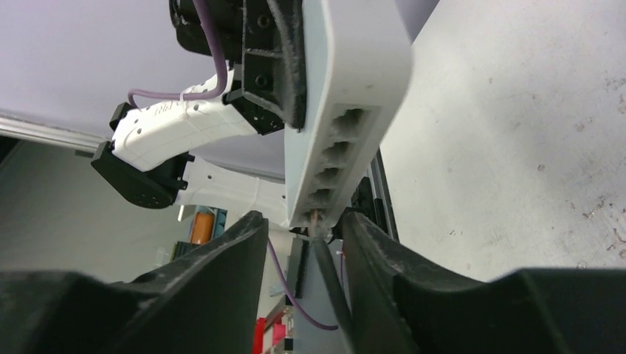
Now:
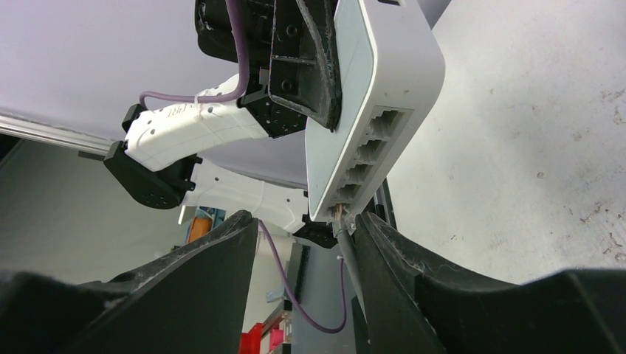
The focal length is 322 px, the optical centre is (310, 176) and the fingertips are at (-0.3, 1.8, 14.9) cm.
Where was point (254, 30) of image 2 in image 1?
[233, 23]
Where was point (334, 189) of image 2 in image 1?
[305, 194]
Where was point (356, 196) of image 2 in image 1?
[331, 201]
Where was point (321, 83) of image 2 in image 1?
[286, 79]
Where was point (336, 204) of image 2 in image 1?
[311, 210]
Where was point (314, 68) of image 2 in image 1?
[282, 61]
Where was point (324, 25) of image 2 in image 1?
[291, 14]
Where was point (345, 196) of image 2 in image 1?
[319, 201]
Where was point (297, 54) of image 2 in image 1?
[272, 46]
